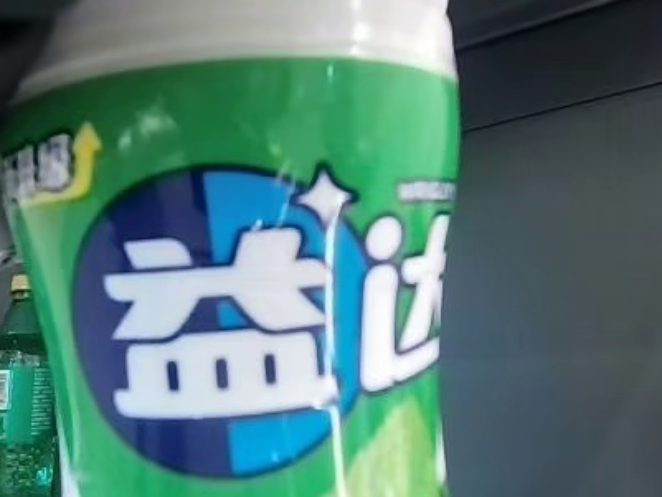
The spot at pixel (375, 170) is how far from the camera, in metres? ~0.064 metres.
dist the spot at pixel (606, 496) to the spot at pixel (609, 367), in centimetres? ~7.1 centimetres.
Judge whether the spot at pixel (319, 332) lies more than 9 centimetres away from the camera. No.
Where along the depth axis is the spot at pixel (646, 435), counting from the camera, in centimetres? ~33.7 centimetres.
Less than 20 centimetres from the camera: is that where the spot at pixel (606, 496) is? No.
